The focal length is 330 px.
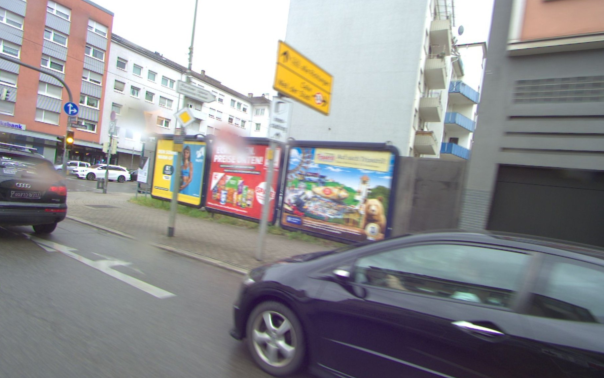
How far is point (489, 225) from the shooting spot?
780cm

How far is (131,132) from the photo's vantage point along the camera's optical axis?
4434cm

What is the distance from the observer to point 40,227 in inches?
252

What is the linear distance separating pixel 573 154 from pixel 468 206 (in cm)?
222

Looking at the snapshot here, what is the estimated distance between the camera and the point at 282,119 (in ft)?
23.1

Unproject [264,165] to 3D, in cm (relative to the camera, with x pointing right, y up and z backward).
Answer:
(-134, 79, -1150)

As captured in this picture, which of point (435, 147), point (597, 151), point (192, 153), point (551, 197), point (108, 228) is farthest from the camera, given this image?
point (435, 147)

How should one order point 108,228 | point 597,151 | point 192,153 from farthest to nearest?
point 192,153, point 108,228, point 597,151

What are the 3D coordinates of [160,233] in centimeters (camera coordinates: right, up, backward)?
(-398, -120, -918)

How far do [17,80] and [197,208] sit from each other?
109 ft

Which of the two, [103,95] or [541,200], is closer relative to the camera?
[541,200]

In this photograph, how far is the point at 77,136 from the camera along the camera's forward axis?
1504 inches

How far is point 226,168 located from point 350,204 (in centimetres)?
542

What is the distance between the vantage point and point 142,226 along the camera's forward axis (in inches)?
397

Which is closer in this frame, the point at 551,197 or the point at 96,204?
the point at 551,197

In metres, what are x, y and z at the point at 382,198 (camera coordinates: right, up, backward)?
(2.21, -0.26, -8.96)

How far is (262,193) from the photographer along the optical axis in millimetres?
11480

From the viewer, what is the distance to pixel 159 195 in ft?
49.2

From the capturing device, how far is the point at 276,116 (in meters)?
6.94

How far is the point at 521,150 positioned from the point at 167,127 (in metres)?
48.7

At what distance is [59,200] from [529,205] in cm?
1007

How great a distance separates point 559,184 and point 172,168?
13.6m

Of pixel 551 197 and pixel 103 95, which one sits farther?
pixel 103 95
